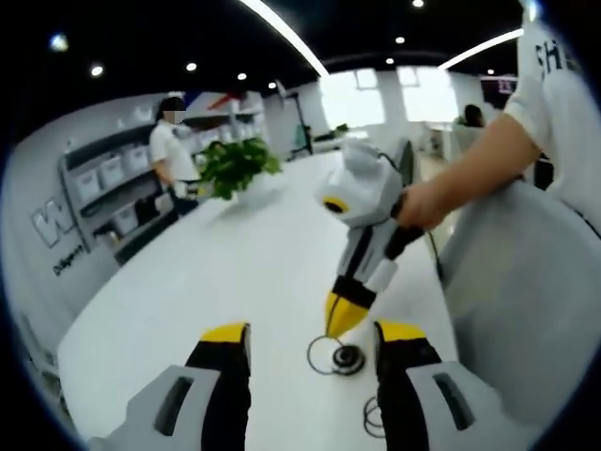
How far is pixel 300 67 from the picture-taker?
12.369ft

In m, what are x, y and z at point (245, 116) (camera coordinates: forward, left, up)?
(3.442, 1.247, 2.323)

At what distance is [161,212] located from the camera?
1.883 meters

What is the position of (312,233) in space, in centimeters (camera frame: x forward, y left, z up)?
(51.1, -1.4, -0.9)

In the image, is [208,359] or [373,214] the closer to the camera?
[208,359]

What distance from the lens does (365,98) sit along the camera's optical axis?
385.3cm

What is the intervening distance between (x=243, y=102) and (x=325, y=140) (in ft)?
6.482

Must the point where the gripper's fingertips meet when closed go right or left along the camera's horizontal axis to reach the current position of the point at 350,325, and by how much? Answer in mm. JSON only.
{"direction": "right", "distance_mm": 39}

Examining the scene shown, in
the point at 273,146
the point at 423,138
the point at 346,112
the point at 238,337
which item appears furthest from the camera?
the point at 273,146

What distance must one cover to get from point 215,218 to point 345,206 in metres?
0.788

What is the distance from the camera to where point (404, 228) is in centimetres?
17.9

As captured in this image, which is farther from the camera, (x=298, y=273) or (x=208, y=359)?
(x=298, y=273)

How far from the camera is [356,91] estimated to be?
12.634 ft

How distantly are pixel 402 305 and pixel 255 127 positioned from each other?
4.417 m

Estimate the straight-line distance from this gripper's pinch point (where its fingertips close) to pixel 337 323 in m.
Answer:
0.072

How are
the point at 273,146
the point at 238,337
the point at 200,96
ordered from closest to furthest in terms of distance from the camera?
the point at 238,337 < the point at 200,96 < the point at 273,146

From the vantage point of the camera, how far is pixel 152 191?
2045 millimetres

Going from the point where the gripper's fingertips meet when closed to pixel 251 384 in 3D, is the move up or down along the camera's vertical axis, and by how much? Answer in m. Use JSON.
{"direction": "down", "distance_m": 0.145}

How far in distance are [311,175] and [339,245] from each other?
2.417 ft

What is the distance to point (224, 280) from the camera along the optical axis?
1.366 feet

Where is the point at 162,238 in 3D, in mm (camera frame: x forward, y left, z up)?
(827, 737, -41)

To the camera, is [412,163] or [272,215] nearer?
[272,215]

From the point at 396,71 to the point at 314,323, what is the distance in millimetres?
5384

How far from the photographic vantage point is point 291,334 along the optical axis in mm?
264

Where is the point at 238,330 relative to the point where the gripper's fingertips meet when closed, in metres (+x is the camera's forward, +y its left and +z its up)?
(-0.026, 0.039, 0.006)

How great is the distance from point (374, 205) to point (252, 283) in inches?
12.22

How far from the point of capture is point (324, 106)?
426.2 cm
